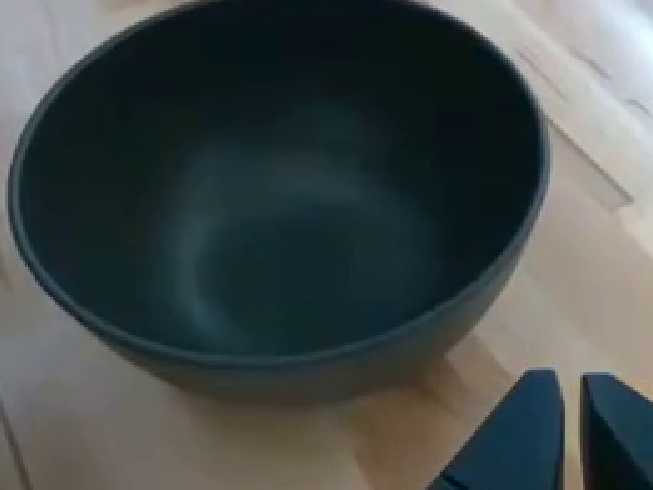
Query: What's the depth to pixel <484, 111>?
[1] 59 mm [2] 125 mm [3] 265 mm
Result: [3]
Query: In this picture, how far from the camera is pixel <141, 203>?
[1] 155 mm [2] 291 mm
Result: [2]
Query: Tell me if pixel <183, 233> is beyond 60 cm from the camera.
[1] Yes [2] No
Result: [2]
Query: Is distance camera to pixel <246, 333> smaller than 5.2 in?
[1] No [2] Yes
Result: [1]
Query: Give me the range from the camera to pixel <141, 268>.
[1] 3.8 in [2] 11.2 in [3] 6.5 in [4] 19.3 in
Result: [2]
